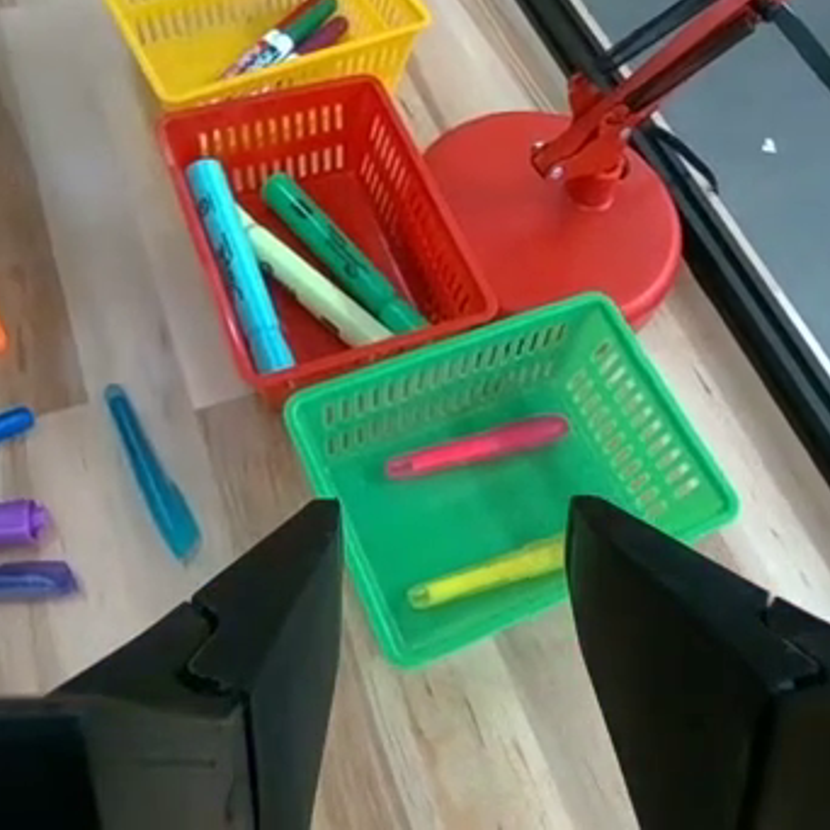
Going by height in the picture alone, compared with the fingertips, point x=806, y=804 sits lower.
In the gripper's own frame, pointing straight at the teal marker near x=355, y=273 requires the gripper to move down.
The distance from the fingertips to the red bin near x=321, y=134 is 33.8cm.
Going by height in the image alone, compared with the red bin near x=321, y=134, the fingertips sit lower.
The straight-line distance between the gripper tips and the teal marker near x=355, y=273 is 28.8cm.
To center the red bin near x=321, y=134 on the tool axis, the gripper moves 4.7cm left and 3.8cm up.
